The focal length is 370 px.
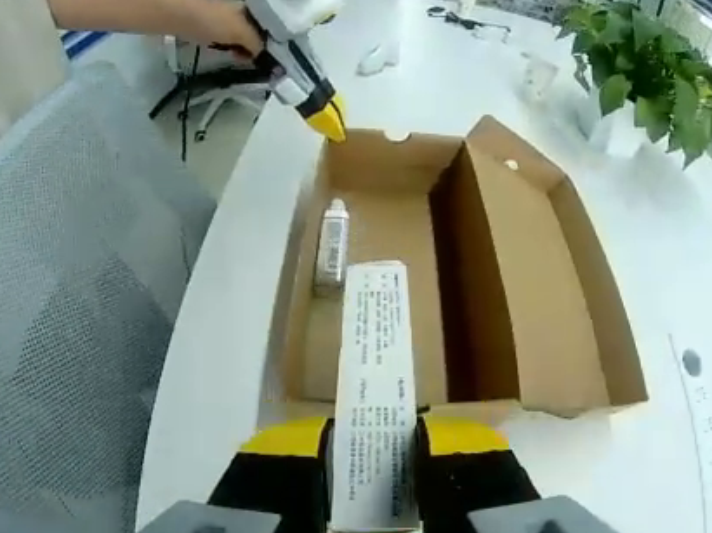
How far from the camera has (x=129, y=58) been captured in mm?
1468

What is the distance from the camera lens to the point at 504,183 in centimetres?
36.7

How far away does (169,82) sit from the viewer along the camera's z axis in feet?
6.379

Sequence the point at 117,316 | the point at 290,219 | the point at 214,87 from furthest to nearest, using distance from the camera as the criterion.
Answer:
the point at 214,87
the point at 290,219
the point at 117,316

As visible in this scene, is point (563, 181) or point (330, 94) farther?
point (563, 181)

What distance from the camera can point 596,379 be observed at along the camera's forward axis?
11.01 inches

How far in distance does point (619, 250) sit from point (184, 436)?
55.2 centimetres

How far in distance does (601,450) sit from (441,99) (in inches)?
24.01

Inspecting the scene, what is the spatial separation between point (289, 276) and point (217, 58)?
1.705 metres

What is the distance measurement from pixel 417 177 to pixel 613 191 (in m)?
0.361

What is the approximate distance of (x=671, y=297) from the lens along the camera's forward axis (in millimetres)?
362

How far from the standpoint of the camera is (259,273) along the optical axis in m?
0.368

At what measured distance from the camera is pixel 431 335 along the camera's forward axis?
0.329 meters

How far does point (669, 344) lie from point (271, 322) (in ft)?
1.524

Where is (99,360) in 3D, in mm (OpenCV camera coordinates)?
(-239, 88, 272)

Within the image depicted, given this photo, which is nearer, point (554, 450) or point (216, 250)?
point (554, 450)

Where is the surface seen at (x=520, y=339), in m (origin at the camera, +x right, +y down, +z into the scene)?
(0.114, 0.052, 0.235)

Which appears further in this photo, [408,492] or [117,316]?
[117,316]

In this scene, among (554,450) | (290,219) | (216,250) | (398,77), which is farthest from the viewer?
(398,77)

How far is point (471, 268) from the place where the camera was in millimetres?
328

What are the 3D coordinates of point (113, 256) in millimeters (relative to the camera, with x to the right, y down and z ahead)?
(-237, -9, 301)

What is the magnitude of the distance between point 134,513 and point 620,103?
0.791m

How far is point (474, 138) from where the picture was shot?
377 mm
